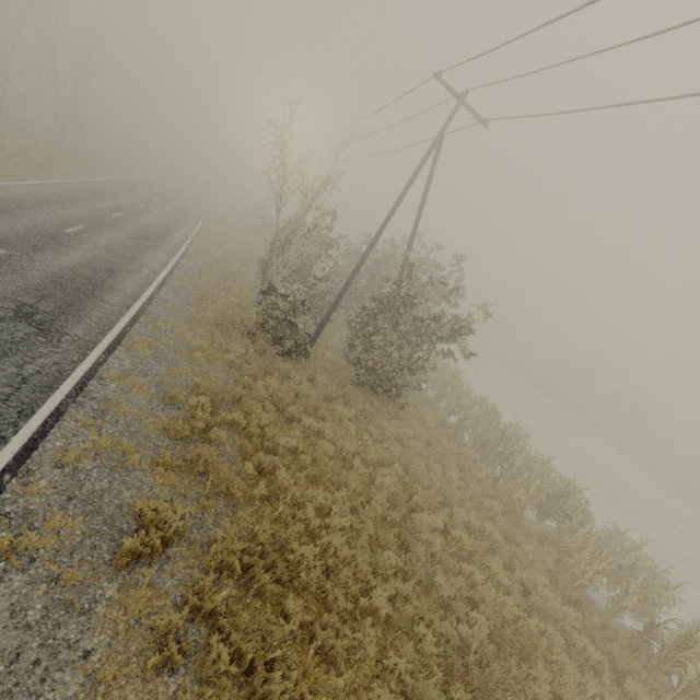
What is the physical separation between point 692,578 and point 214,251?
104 feet

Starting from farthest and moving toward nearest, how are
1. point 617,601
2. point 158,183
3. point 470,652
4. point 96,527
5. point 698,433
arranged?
point 698,433
point 158,183
point 617,601
point 470,652
point 96,527

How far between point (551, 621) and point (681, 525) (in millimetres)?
23280

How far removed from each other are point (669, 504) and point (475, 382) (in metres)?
16.5

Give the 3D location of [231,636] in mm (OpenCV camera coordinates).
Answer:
(-1577, 3802, 4652)

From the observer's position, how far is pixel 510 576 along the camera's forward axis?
8938 mm

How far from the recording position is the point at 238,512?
6.49 meters

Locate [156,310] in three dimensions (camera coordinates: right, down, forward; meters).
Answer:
(-6.79, -1.40, 12.30)

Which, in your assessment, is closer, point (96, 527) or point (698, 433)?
point (96, 527)

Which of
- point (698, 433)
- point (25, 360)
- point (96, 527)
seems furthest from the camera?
point (698, 433)

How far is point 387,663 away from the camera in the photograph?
5.34 metres

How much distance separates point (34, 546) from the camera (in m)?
4.62

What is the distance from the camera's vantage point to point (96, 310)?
1002cm

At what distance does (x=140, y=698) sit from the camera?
12.8 feet

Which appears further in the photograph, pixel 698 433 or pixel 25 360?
pixel 698 433

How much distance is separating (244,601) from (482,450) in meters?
11.8

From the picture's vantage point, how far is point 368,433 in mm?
12094

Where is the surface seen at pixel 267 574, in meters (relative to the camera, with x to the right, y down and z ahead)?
(-1.30, 3.55, 5.53)

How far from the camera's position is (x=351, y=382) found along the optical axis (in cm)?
1519

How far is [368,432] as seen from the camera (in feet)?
37.7

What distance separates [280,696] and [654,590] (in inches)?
422

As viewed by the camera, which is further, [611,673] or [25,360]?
[611,673]

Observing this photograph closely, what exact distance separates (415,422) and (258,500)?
313 inches
